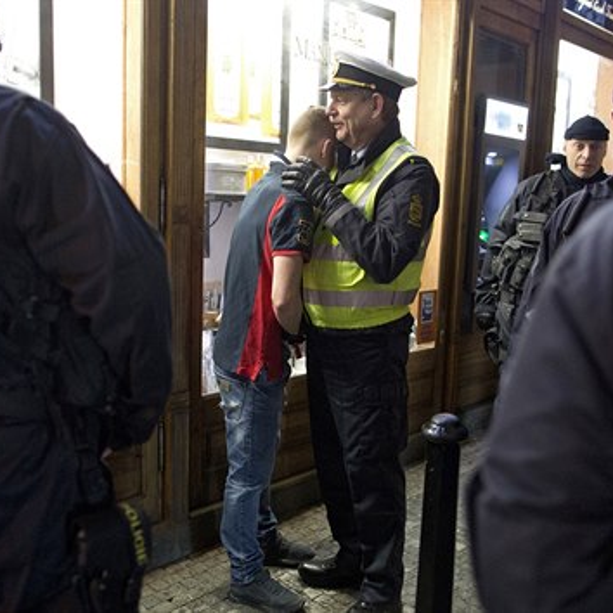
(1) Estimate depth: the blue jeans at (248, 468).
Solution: Roughly 2.86 m from the viewpoint.
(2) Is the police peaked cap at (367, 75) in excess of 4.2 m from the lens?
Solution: no
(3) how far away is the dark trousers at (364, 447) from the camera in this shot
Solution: Roughly 2.76 m from the viewpoint.
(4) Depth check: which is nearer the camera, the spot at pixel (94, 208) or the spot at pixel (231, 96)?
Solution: Pretty sure it's the spot at pixel (94, 208).
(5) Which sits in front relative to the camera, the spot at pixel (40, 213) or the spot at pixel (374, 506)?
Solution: The spot at pixel (40, 213) sits closer.
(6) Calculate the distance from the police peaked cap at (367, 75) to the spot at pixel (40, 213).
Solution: About 1.36 m apart.
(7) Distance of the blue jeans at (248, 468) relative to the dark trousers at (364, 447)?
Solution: My estimate is 0.36 m.
